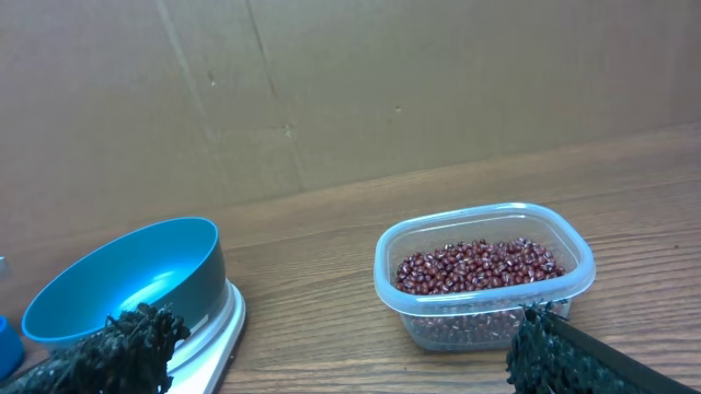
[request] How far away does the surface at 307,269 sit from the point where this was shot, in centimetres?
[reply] ~43.3 cm.
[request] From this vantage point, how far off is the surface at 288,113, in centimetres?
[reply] ~59.5 cm.
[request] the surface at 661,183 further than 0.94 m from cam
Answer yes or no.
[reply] No.
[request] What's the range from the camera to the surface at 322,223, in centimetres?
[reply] ~52.7 cm.
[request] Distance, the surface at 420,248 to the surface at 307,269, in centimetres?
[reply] ~15.5 cm.
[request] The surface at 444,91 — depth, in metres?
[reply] ~0.556 m.
